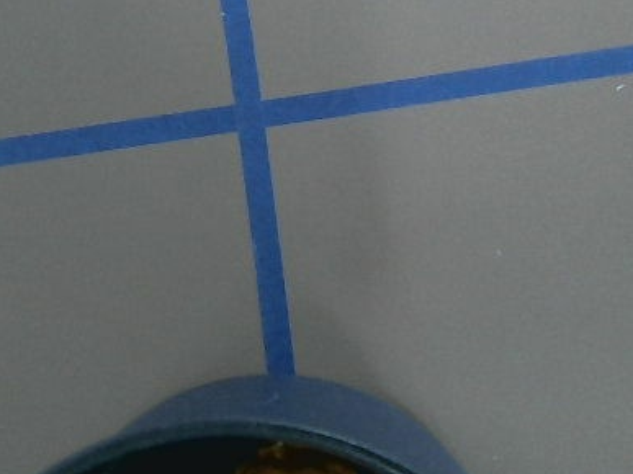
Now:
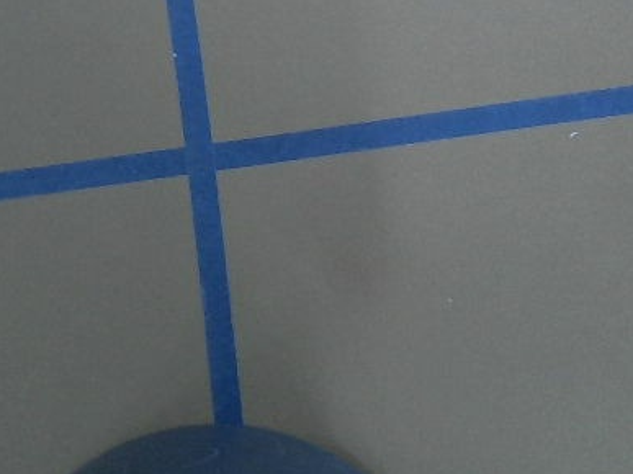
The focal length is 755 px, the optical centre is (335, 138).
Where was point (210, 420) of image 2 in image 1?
[263, 371]
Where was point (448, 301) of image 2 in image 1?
[498, 253]
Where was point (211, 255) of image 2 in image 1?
[262, 210]
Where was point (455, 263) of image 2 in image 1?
[504, 216]
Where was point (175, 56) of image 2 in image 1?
[224, 15]
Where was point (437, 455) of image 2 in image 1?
[488, 404]
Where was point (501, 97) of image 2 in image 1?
[548, 51]
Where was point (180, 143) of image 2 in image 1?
[230, 100]
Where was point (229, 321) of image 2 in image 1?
[281, 274]
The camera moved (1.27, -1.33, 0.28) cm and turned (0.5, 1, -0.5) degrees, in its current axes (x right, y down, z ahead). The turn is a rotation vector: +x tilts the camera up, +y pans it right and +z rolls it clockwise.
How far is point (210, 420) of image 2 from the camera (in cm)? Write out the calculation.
In image 1: (263, 371)
Lens distortion: small
Corrected for the turn = (263, 371) rotated by (-0.5, -1, 0.5) degrees = (247, 378)
Shift in y = 378 - 420 = -42 px
Pixels from centre = 378 - 138 = 240 px
Depth = (focal length · move down - pixels from centre · move ahead) / shift = (755 · (-1.33) - 240 · 0.28) / (-42) = (-1004.15 - 67.2) / (-42) = -1071.35 / (-42) = 25.5 cm
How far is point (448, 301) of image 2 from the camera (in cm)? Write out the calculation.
In image 1: (498, 253)
Lens distortion: small
Corrected for the turn = (498, 253) rotated by (-0.5, -1, 0.5) degrees = (483, 261)
Shift in y = 261 - 301 = -40 px
Pixels from centre = 261 - 138 = 123 px
Depth = (focal length · move down - pixels from centre · move ahead) / shift = (755 · (-1.33) - 123 · 0.28) / (-40) = (-1004.15 - 34.44) / (-40) = -1038.59 / (-40) = 26.0 cm
